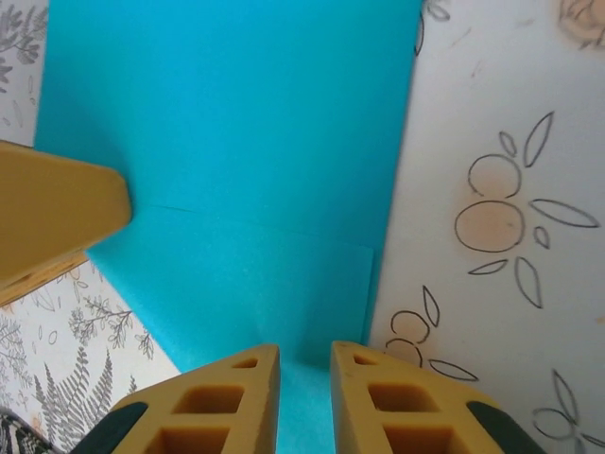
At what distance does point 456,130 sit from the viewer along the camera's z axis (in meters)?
0.08

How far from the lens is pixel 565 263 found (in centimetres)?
6.9

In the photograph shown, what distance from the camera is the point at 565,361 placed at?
2.82 inches

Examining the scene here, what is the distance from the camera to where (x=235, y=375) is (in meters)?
0.07

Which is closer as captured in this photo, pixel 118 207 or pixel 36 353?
pixel 118 207

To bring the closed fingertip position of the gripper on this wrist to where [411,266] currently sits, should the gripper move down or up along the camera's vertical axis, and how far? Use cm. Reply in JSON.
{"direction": "up", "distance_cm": 2.5}

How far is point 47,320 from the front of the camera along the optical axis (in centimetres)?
19.0

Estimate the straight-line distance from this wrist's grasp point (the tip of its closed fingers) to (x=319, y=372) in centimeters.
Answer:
1.0

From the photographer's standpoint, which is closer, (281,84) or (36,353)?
(281,84)

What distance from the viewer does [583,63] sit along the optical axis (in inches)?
2.51

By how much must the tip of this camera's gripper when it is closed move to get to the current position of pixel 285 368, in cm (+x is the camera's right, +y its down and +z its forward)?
(-0.5, 0.6, 1.1)

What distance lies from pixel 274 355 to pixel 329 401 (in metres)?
0.03

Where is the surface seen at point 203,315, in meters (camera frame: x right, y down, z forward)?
(-0.030, 0.027, 0.113)

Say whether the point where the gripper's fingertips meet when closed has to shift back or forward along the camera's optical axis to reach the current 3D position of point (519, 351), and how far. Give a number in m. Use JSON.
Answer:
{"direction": "back", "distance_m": 0.018}

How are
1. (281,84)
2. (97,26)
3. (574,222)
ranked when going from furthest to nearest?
(97,26), (281,84), (574,222)

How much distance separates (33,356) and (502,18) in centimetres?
25.9

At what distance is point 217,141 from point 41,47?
4.48 inches

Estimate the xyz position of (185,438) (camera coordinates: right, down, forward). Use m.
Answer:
(-0.019, 0.035, 0.060)

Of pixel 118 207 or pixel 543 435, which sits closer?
pixel 543 435

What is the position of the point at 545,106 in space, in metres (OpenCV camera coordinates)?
(0.044, -0.022, 0.068)

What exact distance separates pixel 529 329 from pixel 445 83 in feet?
0.17

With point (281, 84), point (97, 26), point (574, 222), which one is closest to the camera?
point (574, 222)

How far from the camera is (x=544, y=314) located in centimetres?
7.2

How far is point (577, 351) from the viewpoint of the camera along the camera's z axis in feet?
0.23

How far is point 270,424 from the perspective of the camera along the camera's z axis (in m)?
0.08

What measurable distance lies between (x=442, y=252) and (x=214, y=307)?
6.7 centimetres

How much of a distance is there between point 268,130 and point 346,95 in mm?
22
